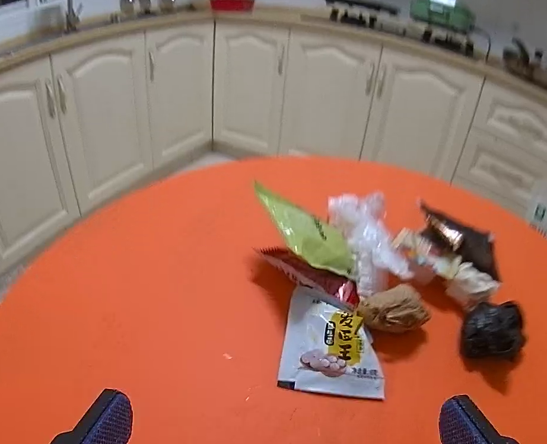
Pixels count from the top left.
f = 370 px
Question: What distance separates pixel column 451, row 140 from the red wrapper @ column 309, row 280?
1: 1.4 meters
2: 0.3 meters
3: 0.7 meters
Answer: 1

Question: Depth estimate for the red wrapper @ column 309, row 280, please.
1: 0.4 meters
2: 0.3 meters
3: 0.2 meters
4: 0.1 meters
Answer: 2

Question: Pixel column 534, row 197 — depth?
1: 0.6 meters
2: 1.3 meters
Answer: 2

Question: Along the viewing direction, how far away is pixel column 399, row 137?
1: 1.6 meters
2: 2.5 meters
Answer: 1

